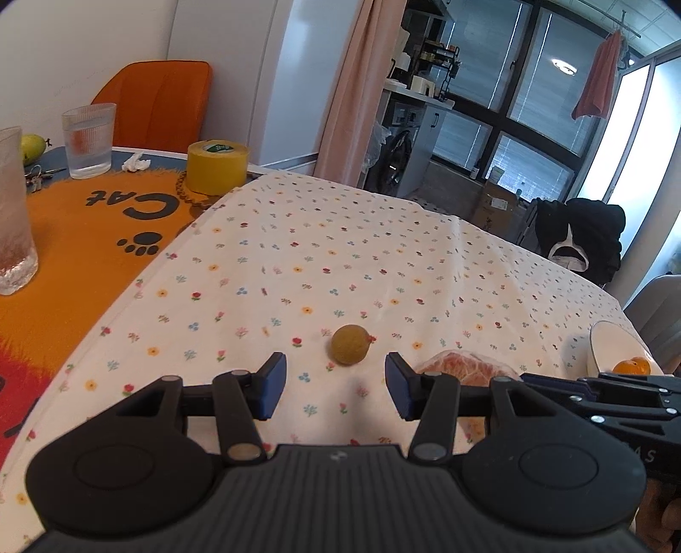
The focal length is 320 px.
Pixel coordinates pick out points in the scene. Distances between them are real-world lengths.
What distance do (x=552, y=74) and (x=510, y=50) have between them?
1.305 feet

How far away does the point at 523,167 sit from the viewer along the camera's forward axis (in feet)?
7.353

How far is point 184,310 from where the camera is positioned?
19.8cm

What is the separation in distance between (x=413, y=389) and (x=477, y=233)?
1.297ft

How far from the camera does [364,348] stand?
19.9 cm

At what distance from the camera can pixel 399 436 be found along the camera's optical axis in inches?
6.63

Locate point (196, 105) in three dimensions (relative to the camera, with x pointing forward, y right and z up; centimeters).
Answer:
(69.5, -38.1, 48.3)

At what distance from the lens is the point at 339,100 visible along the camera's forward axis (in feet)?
3.159

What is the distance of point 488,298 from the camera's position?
12.34 inches

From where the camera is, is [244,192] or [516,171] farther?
[516,171]

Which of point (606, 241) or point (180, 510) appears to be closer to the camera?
point (180, 510)

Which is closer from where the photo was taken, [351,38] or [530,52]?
[351,38]

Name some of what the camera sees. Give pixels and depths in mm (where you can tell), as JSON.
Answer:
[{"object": "orange chair", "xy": [157, 106], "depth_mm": 730}, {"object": "yellow tape roll", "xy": [217, 166], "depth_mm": 328}, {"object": "small round brown fruit", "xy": [350, 344], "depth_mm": 196}, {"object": "white plate", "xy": [613, 349]}]

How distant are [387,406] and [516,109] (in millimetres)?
2787

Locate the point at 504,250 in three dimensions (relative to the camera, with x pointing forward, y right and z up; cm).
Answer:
(43.3, 25.3, 5.1)

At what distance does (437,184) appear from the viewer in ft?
8.488

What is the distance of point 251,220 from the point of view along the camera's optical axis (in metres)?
0.280

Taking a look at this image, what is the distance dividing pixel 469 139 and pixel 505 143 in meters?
0.325
